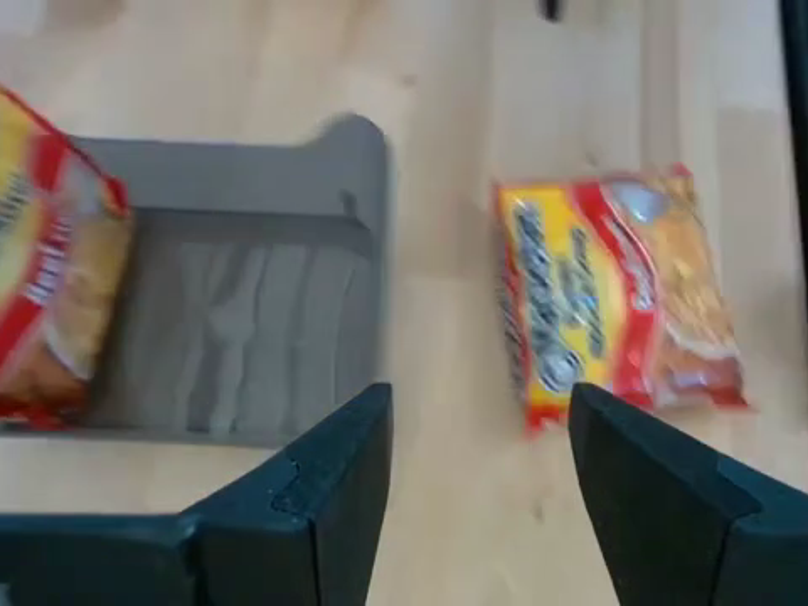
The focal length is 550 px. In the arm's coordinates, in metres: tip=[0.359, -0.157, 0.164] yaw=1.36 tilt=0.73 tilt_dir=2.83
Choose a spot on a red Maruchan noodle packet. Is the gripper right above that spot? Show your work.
Red Maruchan noodle packet: pixel (7, 212)
Spot straight below the gripper: (422, 475)
Offset right in the picture: about -0.171 m
Offset up in the picture: about 0.092 m
Picture right, in the arm's axes = (cos(yaw), sin(yaw)) = (cos(1.36), sin(1.36)) = (0.209, 0.978)
Picture up, in the arm's axes = (-sin(yaw), cos(yaw)) = (-0.978, 0.209)
Move = offset right * picture right + offset up * picture up = -0.171 * (0.209, 0.978) + 0.092 * (-0.978, 0.209) = (-0.126, -0.148) m
Target = tip + move = (0.359, -0.157) + (-0.126, -0.148) = (0.233, -0.305) m
Distance to move = sqrt((-0.126)^2 + (-0.148)^2) = 0.194 m
Lined up (within 0.02 m)? 0.194 >= 0.02, so no
